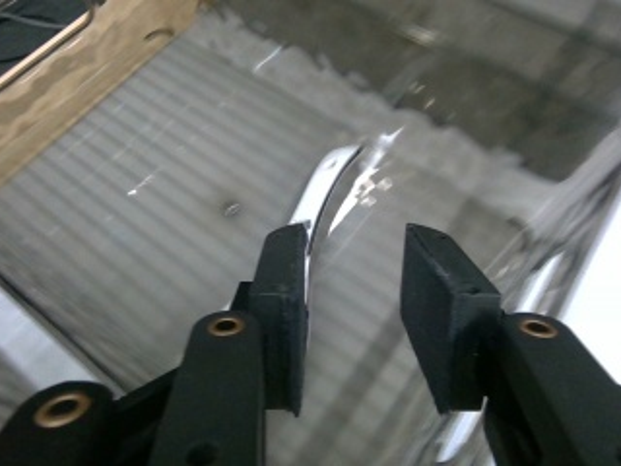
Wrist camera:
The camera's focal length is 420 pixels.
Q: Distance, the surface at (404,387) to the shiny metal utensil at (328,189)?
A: around 9.7 centimetres
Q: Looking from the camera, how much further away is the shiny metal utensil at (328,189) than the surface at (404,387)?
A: around 3.6 centimetres
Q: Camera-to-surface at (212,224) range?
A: around 20.8 centimetres
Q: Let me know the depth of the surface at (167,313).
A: around 19.0 centimetres
